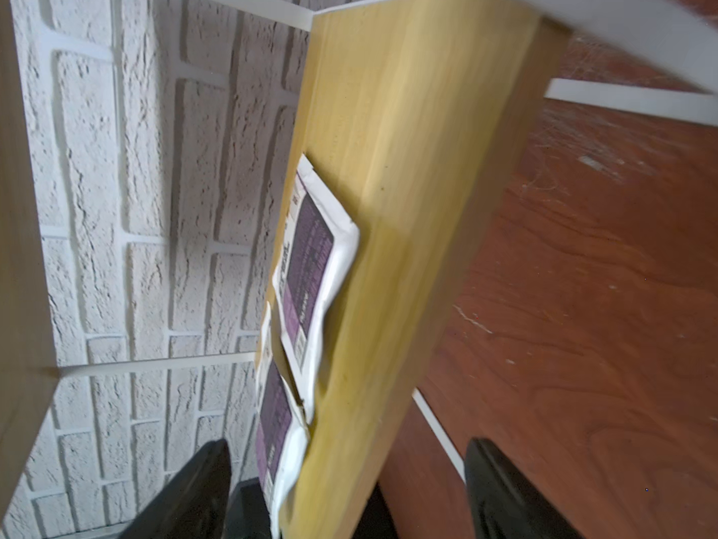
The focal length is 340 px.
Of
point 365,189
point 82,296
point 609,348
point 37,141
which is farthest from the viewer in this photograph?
point 82,296

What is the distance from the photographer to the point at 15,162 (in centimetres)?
19.0

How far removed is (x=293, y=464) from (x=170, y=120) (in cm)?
30.0

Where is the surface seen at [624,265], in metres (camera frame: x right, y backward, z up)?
(0.154, -0.202, 0.002)

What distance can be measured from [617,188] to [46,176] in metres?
0.456

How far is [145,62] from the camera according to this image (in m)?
0.285

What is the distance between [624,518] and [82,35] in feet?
1.575

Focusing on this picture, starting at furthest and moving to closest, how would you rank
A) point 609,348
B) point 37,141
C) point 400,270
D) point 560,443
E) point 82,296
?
1. point 82,296
2. point 37,141
3. point 560,443
4. point 609,348
5. point 400,270

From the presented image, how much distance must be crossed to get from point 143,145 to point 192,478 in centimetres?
33.3

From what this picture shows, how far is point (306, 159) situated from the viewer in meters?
0.204

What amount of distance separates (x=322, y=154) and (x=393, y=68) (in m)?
0.069

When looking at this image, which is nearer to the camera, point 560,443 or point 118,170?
point 560,443

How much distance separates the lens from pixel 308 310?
0.162 metres

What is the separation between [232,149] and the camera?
0.346 meters

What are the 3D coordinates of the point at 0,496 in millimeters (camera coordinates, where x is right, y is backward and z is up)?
(-211, -194, -125)

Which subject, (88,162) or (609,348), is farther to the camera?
(88,162)

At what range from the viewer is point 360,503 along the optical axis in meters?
0.139

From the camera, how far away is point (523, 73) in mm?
80

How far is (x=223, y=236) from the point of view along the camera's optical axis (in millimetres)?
400

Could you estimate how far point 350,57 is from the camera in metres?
0.159

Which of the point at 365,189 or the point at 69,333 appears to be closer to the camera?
the point at 365,189

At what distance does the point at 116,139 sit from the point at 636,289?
0.417 m

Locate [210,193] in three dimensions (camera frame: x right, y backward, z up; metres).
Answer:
(-0.162, -0.365, 0.077)
